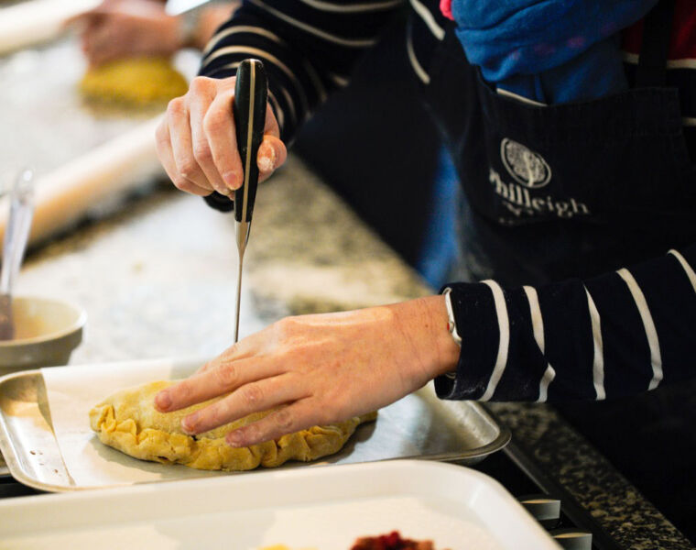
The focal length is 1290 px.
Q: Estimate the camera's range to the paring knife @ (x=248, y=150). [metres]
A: 0.817 metres
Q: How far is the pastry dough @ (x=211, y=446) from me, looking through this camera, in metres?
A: 0.810 metres
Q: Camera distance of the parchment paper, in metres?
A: 0.832 metres
